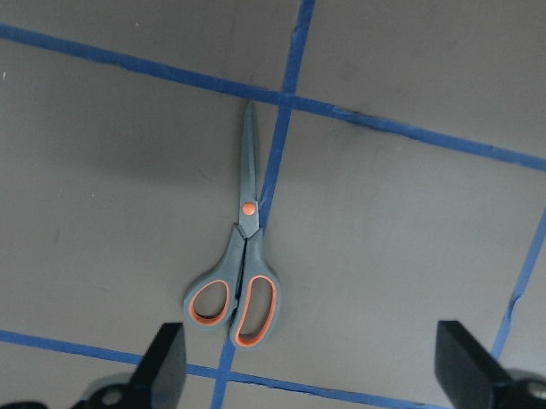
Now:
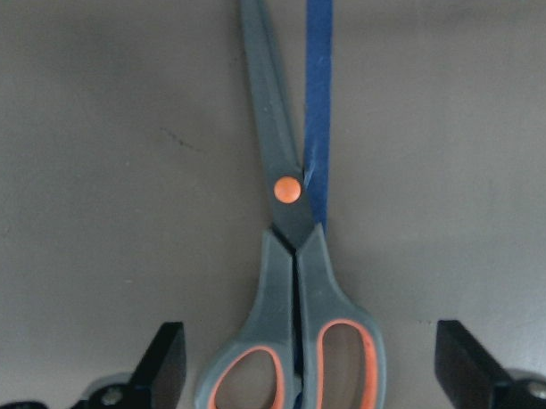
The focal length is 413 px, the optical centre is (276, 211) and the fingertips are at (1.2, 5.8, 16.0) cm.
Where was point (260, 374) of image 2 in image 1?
[218, 295]
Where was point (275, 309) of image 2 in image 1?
[231, 263]
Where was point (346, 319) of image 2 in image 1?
[265, 276]
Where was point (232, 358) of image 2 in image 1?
[205, 283]
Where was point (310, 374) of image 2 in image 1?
[242, 299]
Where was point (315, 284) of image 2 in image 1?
[253, 256]
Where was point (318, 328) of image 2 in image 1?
[251, 277]
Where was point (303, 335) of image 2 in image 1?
[243, 279]
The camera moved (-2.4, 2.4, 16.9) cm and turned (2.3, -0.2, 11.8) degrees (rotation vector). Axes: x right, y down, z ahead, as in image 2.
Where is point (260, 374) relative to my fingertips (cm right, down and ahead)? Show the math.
In image 1: (218, 295)
Lens distortion: small
Without the rotation = (218, 295) rotated by (-2.3, 0.2, -11.8) degrees = (239, 322)
Disparity in y = 322 - 374 = -52 px
Pixels from centre = 322 - 211 = 111 px
Depth = (focal length · move down - pixels from centre · move ahead) / disparity = (413 · 2.4 - 111 · 16.9) / (-52) = (991.2 - 1875.9) / (-52) = -884.7 / (-52) = 17.0 cm
Right of the camera = (x - centre x) · depth / focal length = (260 - 276) · 17.0 / 413 = -0.7 cm
Down from the camera = (y - centre y) · depth / focal length = (374 - 211) · 17.0 / 413 = 6.7 cm
From the fingertips = (right, down, depth) - fingertips = (-0.7, 6.7, 17.0) - (1.2, 5.8, 16.0) = (-1.9, 0.9, 1.0) cm
Between the fingers? maybe
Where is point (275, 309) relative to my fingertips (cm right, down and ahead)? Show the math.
In image 1: (231, 263)
Lens distortion: small
Without the rotation = (231, 263) rotated by (-2.3, 0.2, -11.8) degrees = (246, 288)
Disparity in x = 246 - 275 = -29 px
Pixels from centre = 246 - 276 = -30 px
Depth = (focal length · move right - pixels from centre · move ahead) / disparity = (413 · (-2.4) - (-30) · 16.9) / (-29) = (-991.2 - (-507)) / (-29) = -484.2 / (-29) = 16.7 cm
Right of the camera = (x - centre x) · depth / focal length = (275 - 276) · 16.7 / 413 = 0.0 cm
Down from the camera = (y - centre y) · depth / focal length = (309 - 211) · 16.7 / 413 = 4.0 cm
From the fingertips = (right, down, depth) - fingertips = (0.0, 4.0, 16.7) - (1.2, 5.8, 16.0) = (-1.2, -1.8, 0.7) cm
Between the fingers? no
